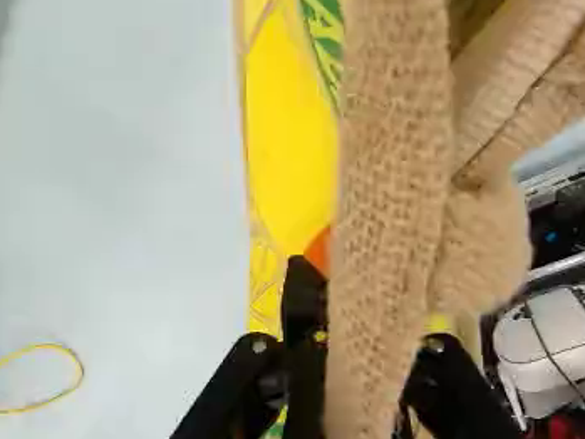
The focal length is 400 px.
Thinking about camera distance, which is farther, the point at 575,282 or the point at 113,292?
the point at 113,292

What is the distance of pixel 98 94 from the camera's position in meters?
0.877

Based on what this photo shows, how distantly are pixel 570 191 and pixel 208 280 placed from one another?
2.732ft

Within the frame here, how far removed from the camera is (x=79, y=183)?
994mm

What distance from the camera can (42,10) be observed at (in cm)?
81.4

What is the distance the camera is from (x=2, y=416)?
1505 millimetres

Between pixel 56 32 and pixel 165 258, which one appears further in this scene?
pixel 165 258

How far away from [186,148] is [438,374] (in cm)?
84.7

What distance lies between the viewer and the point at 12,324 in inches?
50.02

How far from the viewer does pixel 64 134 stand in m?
0.939

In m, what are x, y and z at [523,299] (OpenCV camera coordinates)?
(0.291, 0.101, 0.481)

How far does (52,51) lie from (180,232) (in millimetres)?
462

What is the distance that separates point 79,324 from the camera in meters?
1.218

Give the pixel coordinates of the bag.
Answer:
[294,136]

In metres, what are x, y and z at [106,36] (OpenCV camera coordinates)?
(-0.368, -0.367, 0.812)

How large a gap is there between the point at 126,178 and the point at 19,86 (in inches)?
11.33

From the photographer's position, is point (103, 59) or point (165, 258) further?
point (165, 258)

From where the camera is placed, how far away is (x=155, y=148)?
910 millimetres
